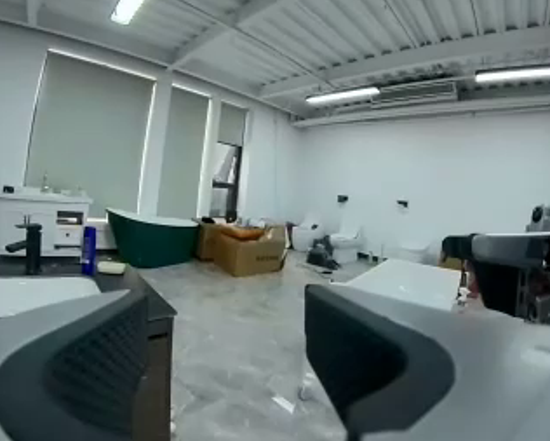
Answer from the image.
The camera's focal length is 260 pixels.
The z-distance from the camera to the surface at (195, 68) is 3.4 meters.
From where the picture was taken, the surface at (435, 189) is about 4.2 meters away.
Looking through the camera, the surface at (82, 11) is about 1.9 meters away.
